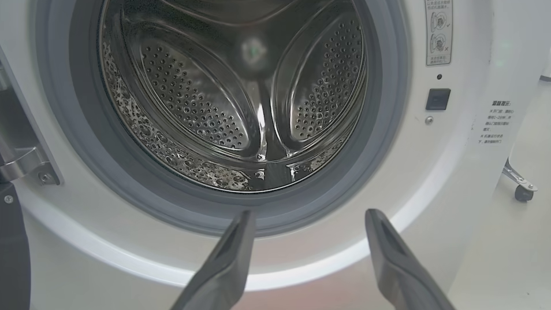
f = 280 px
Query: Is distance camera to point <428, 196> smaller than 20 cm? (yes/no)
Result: No
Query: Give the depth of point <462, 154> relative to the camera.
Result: 29.1 cm
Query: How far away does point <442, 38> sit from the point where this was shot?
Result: 25.6 cm
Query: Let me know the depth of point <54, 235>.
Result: 33.0 cm
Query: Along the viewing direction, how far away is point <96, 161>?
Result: 30.7 cm
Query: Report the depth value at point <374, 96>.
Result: 28.5 cm
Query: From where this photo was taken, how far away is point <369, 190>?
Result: 32.8 cm
